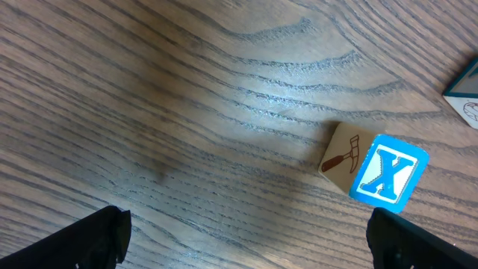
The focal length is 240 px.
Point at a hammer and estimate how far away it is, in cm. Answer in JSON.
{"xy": [332, 163], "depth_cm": 12.4}
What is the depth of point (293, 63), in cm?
12.2
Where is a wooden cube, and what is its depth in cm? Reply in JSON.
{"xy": [372, 164], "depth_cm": 10.4}
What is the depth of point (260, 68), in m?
0.12
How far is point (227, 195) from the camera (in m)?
0.13
